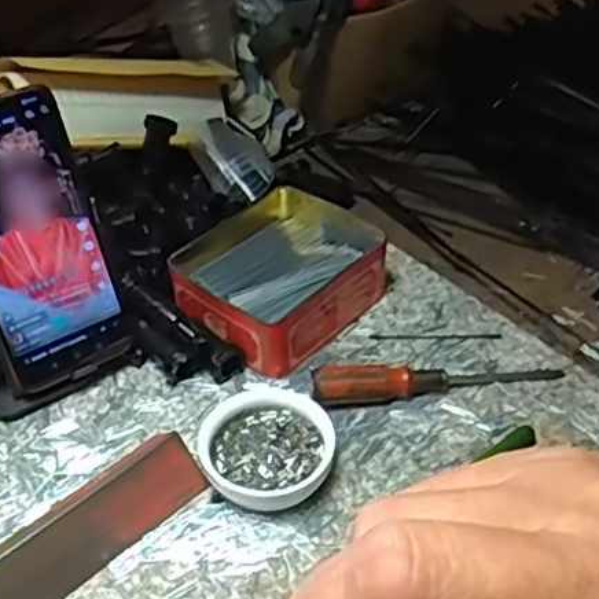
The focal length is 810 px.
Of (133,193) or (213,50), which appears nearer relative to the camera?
(133,193)

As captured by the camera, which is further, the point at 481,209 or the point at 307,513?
the point at 481,209

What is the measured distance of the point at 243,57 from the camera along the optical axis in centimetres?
77.5

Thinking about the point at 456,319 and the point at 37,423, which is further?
the point at 456,319

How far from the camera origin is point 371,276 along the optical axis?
0.54m

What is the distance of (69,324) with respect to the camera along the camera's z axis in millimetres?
482

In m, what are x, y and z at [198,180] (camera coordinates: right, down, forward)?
(-0.080, -0.094, 0.635)

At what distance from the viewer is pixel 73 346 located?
0.49 metres

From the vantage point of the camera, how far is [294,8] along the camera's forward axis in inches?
27.86

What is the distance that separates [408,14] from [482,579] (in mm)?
735

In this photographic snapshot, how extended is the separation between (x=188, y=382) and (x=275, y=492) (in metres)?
0.12

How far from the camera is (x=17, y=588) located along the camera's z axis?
391 mm

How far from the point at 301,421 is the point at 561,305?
242mm

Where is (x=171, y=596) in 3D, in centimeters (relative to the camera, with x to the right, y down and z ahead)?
(-6.4, 14.9, 39.6)

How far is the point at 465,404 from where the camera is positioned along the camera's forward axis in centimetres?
48.8

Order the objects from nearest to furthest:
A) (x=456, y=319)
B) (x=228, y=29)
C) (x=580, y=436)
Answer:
(x=580, y=436), (x=456, y=319), (x=228, y=29)

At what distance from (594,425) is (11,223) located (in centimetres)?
35.6

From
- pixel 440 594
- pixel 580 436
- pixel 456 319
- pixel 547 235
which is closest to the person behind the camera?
pixel 440 594

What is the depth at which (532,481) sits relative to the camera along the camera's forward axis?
155 mm

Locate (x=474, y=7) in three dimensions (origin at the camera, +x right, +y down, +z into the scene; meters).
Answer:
(0.178, -0.297, 0.839)

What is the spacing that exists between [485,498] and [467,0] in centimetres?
77.9

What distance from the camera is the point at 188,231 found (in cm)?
56.1

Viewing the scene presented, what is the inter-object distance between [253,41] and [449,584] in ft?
2.22
